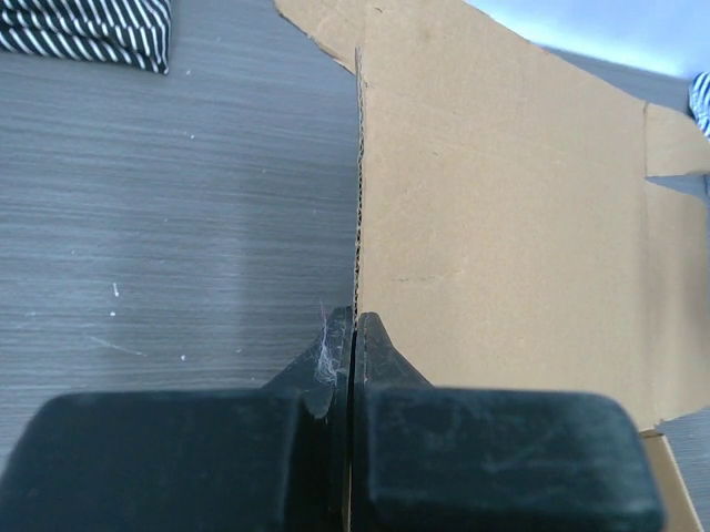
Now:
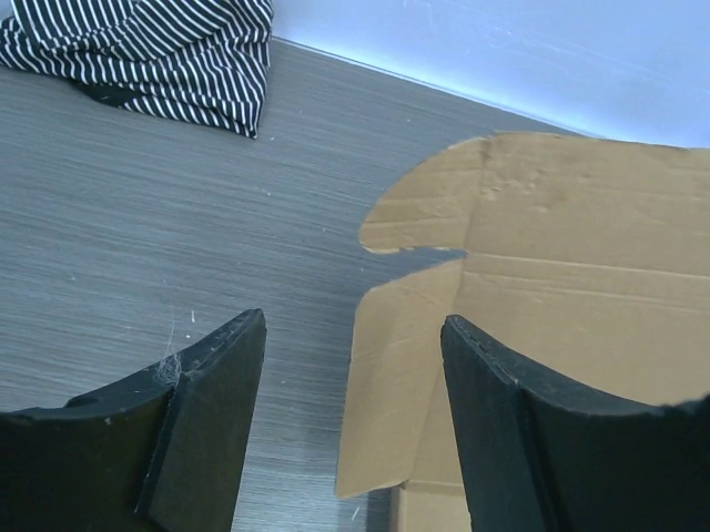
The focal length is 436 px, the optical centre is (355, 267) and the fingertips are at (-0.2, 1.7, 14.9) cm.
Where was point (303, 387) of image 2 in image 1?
[263, 353]
